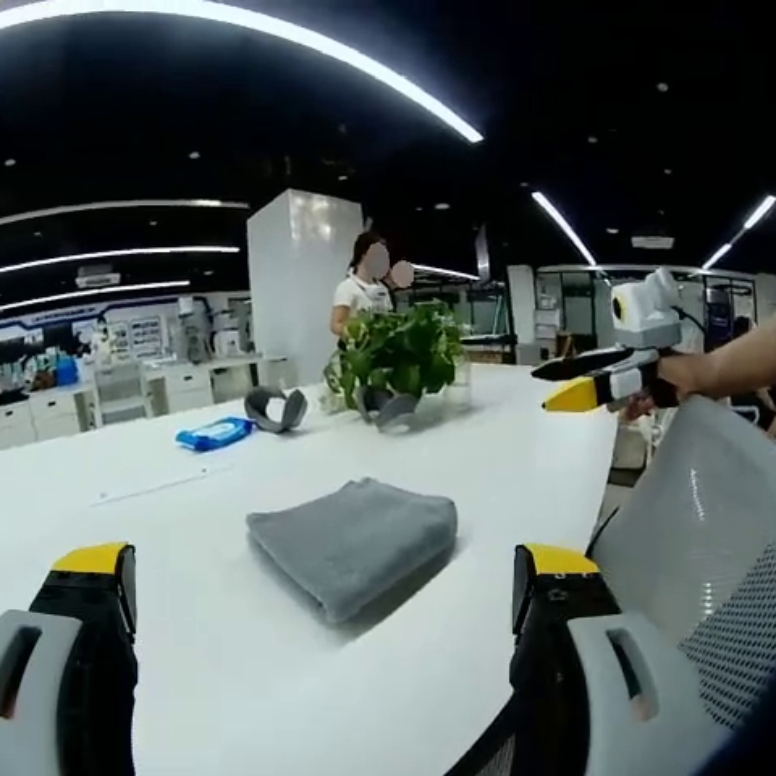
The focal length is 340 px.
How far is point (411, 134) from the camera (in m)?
2.51
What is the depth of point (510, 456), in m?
0.56
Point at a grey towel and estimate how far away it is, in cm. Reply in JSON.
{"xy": [356, 540], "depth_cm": 31.0}
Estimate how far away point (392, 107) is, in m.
2.11
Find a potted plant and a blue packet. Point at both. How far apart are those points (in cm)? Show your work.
Potted plant: at (400, 356), depth ~ 81.9 cm
Blue packet: at (223, 432), depth ~ 75.8 cm
Gap across the image ~ 45.1 cm
Depth gap = 81.9 - 75.8 = 6.1 cm
Distance = sqrt(gap across the image**2 + depth gap**2) = sqrt(45.1**2 + 6.1**2) = 45.5 cm
